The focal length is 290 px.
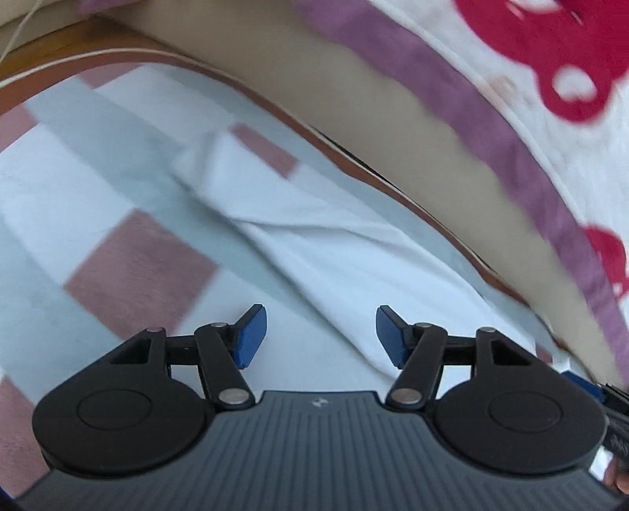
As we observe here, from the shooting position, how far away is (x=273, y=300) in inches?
6.89

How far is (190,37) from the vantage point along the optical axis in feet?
0.755

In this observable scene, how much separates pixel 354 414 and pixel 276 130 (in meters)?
0.253

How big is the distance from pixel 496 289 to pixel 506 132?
191 mm

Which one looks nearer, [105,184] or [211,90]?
[105,184]

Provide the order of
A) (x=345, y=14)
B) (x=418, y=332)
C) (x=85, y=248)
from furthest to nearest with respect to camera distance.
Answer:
(x=345, y=14)
(x=85, y=248)
(x=418, y=332)

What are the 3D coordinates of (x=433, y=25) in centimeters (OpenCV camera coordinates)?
(8.8, -17.3, 16.6)

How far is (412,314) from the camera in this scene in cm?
22.1

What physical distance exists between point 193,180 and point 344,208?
122 mm

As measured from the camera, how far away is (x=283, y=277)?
0.186 meters

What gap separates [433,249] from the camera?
0.920 ft

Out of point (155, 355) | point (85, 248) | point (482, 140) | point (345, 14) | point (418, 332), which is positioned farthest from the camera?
point (482, 140)

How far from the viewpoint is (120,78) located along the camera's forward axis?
7.88 inches

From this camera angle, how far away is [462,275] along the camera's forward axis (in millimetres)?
286

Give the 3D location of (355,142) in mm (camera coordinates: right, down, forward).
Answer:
(36, -103, 266)

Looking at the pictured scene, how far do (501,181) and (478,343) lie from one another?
21.6 centimetres

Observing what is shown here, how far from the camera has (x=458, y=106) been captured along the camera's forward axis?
0.206 meters

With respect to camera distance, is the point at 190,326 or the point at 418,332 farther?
the point at 190,326

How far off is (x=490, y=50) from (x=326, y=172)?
0.181 metres

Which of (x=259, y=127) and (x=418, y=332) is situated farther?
(x=259, y=127)

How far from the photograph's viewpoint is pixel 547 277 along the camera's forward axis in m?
0.280

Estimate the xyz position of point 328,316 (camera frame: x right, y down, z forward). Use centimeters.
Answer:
(0.7, 4.0, 18.4)

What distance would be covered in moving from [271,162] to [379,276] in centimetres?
12.5
